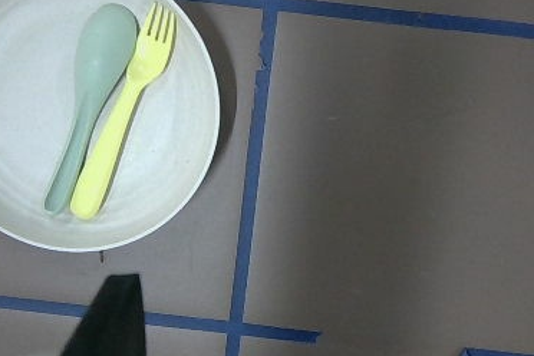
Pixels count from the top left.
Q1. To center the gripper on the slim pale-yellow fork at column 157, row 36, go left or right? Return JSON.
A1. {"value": "left"}

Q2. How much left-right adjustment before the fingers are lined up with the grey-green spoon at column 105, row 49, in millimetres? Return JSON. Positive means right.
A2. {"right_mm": -143}

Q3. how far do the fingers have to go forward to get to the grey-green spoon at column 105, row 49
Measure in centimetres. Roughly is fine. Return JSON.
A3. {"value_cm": 30}

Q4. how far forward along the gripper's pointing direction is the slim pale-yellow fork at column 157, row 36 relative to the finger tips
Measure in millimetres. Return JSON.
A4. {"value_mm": 302}

